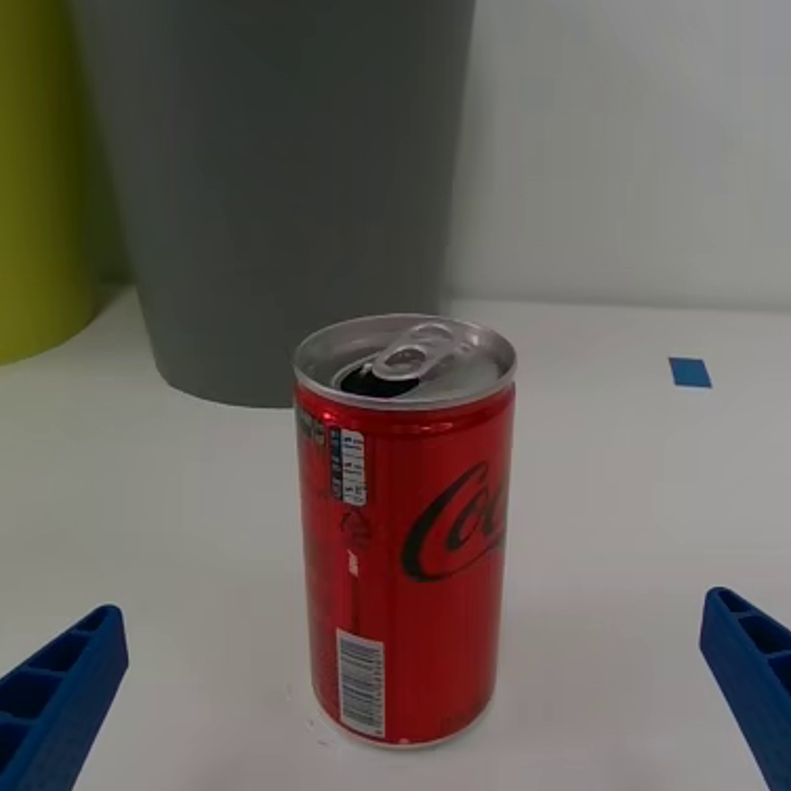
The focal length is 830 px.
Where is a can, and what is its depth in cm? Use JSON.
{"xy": [402, 453], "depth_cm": 17.6}
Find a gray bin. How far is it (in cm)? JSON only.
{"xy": [276, 97], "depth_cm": 33.5}
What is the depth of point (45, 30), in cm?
41.6
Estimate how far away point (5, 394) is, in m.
0.416
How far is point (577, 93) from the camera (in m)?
0.497
